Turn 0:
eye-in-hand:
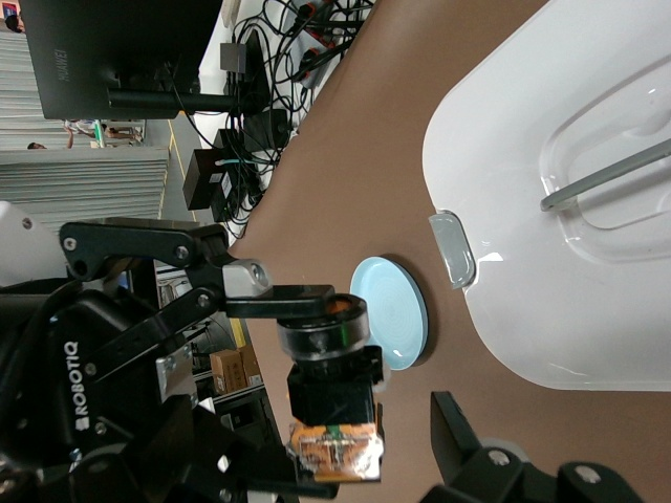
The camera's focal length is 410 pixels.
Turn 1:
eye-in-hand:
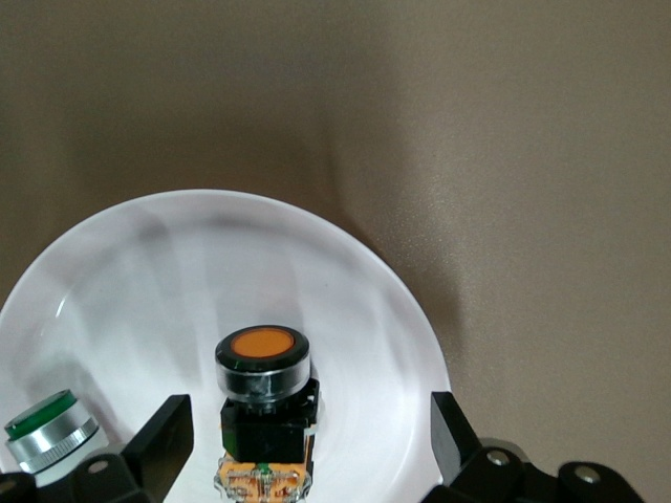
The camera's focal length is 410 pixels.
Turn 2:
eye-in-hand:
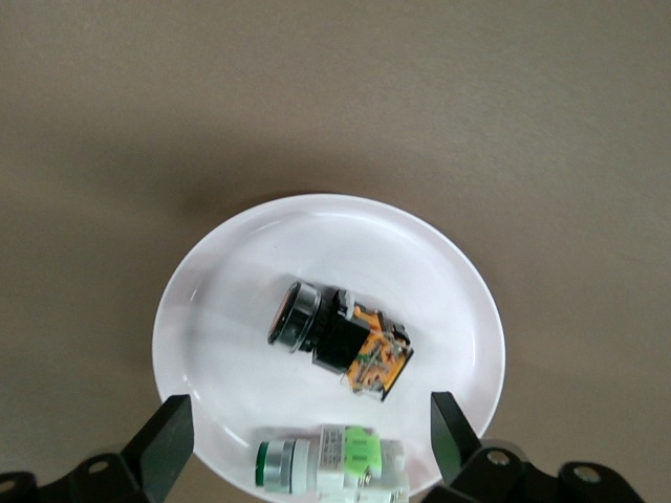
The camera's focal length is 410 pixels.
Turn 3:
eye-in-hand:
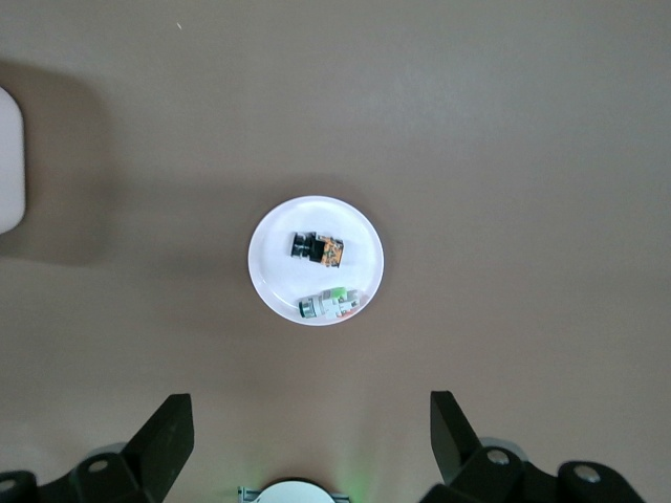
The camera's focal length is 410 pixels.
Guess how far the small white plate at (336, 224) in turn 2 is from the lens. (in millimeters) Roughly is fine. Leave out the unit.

206

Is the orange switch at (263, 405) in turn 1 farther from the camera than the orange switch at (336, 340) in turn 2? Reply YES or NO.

NO

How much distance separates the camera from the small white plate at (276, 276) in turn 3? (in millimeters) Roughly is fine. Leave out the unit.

574

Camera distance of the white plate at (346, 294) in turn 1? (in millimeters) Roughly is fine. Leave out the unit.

163

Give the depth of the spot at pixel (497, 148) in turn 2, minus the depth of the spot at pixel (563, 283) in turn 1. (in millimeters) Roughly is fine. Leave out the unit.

34

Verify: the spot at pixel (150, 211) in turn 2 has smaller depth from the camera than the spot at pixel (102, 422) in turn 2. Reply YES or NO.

YES

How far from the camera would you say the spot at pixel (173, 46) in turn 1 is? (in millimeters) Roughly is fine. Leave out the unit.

151

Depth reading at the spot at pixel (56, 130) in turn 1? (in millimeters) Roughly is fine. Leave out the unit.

157

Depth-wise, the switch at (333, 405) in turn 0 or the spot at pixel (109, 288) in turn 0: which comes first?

switch at (333, 405) in turn 0

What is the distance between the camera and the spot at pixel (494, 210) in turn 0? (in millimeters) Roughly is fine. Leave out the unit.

297

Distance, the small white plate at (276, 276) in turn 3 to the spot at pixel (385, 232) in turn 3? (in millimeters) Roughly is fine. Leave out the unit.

165

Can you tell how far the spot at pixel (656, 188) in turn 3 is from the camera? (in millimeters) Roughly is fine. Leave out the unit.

537

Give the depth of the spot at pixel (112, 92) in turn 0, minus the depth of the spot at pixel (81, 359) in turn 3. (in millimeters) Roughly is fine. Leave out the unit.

293

